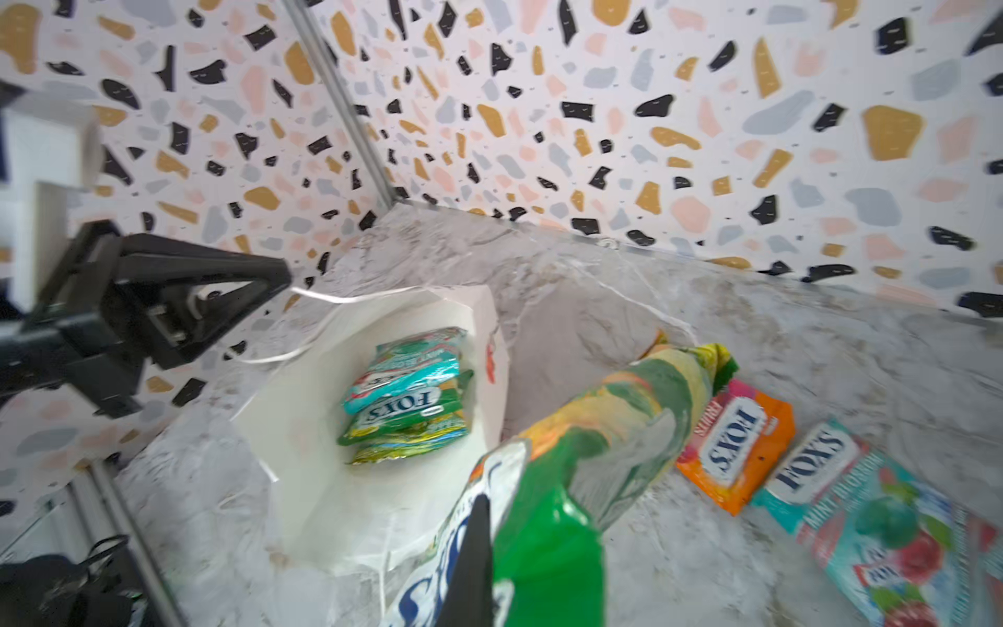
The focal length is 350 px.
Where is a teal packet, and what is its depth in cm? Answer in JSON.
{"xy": [419, 360], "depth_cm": 42.0}
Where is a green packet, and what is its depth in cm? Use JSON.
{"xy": [392, 414], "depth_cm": 39.3}
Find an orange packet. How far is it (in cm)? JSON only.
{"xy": [743, 432], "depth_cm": 36.9}
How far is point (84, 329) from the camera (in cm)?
16.3
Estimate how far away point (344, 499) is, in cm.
34.5
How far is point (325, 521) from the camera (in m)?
0.318
